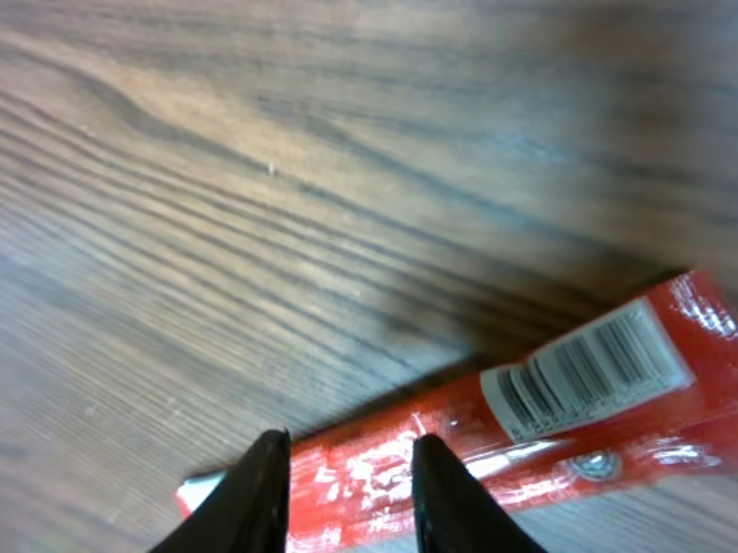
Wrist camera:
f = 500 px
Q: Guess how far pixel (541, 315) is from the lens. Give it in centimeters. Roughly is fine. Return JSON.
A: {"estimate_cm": 10}
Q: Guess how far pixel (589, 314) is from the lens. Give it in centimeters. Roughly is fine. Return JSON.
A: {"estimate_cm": 9}
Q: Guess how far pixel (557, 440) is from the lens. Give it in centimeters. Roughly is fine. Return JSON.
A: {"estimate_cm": 10}
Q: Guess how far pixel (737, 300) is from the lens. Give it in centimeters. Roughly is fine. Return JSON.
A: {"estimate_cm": 8}
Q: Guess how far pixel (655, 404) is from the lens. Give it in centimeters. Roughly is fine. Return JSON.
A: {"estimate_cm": 9}
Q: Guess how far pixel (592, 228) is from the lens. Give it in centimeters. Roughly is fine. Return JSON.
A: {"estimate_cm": 9}
